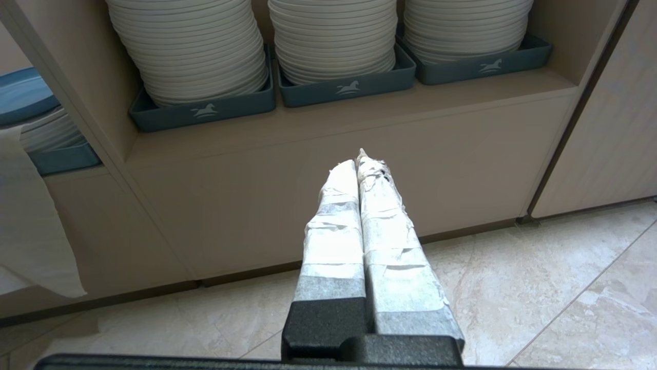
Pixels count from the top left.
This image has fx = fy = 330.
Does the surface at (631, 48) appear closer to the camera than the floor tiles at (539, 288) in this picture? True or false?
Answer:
True
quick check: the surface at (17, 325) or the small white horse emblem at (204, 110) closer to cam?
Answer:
The small white horse emblem at (204, 110)
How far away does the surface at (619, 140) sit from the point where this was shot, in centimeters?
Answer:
69 cm
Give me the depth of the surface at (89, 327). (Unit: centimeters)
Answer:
76 cm
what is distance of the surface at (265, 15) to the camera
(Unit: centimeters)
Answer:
68 cm
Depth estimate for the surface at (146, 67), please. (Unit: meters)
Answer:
0.55 m
